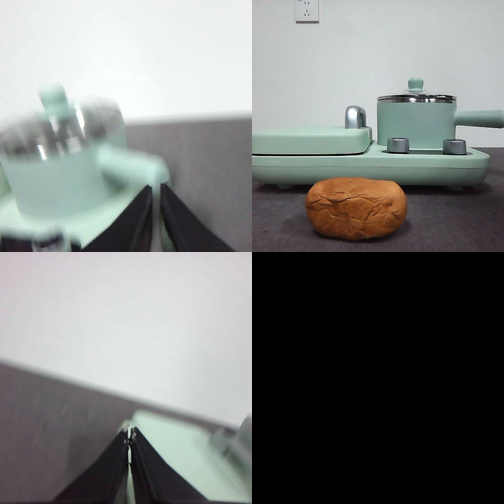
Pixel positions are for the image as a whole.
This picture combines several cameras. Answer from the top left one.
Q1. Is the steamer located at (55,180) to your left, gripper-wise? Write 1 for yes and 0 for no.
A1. 1

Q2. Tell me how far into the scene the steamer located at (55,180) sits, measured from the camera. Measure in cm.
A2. The steamer located at (55,180) lies at roughly 30.1 cm from the camera.

